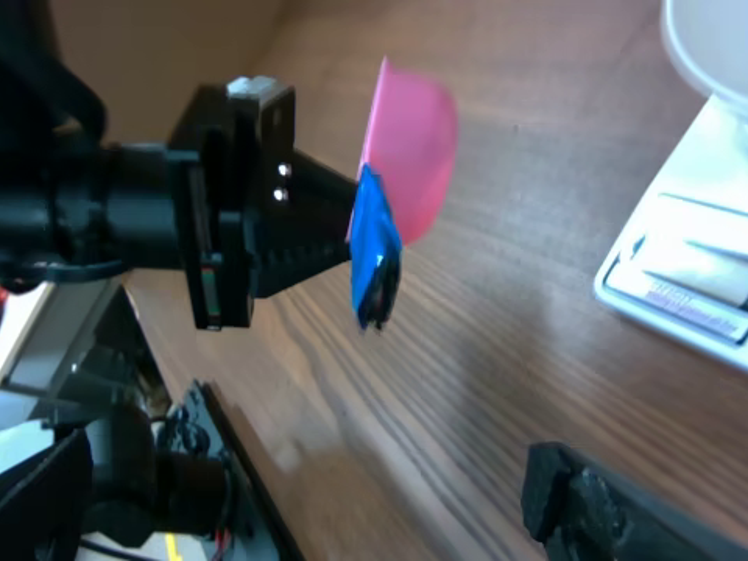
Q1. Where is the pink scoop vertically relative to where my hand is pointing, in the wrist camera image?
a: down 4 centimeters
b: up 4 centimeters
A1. b: up 4 centimeters

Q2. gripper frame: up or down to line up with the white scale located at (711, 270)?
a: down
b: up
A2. a: down

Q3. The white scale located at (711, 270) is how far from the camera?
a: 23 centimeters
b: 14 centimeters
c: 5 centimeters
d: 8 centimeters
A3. a: 23 centimeters

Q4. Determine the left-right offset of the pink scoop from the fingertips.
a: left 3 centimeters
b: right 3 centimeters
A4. b: right 3 centimeters

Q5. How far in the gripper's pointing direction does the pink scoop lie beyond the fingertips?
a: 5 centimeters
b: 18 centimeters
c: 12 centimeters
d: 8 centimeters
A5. c: 12 centimeters

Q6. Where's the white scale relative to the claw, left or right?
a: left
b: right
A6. b: right

